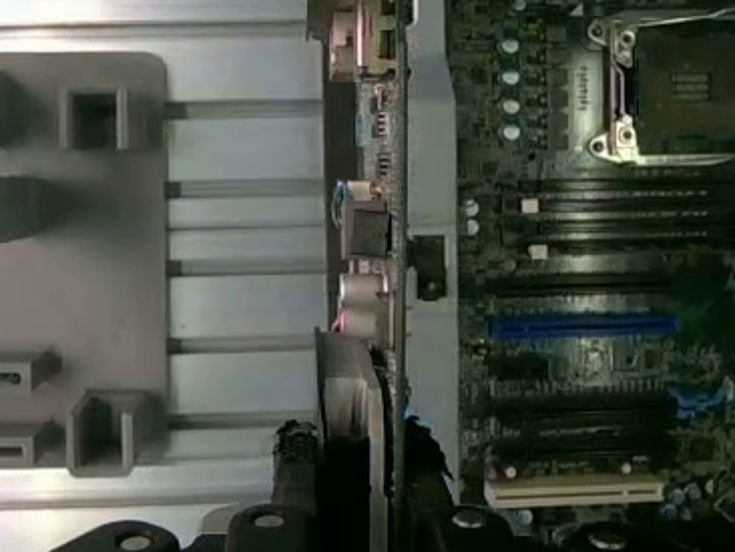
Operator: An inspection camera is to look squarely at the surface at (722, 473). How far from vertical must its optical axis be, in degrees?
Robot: 2
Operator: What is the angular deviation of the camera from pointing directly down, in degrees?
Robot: 8
